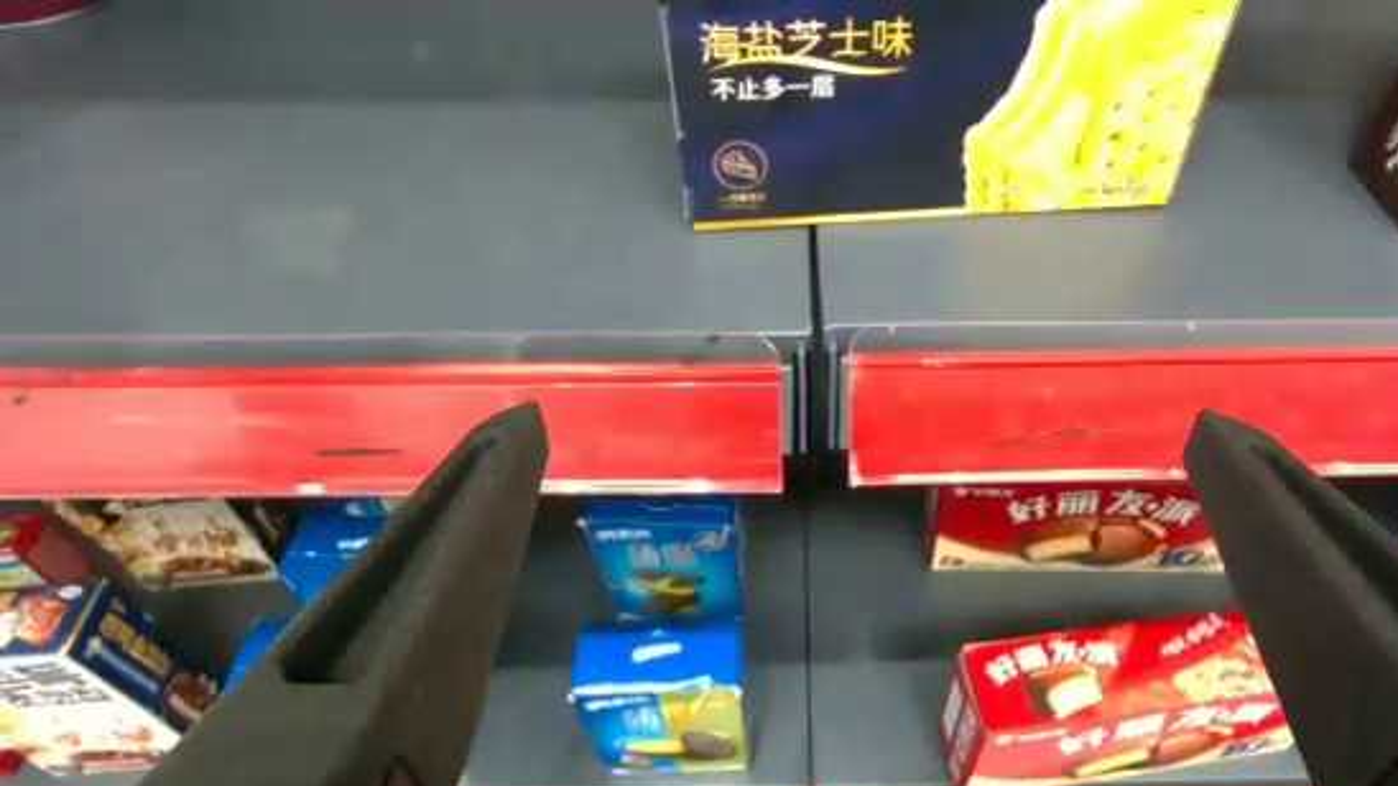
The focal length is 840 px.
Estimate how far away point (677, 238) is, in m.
0.266
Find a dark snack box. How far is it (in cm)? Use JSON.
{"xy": [1090, 703], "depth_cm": 47.7}
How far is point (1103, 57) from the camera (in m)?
0.232
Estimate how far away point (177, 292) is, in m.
0.253
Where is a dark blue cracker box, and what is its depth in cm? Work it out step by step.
Location: (667, 539)
Opposite edges: (599, 560), (741, 557)
Span in the image = √((741 − 599)² + (560 − 557)²) = 142 px
Real span ≈ 9.5 cm
Depth = focal length × real span ÷ span in the image = 840 × 9.5 ÷ 142 = 56.2 cm
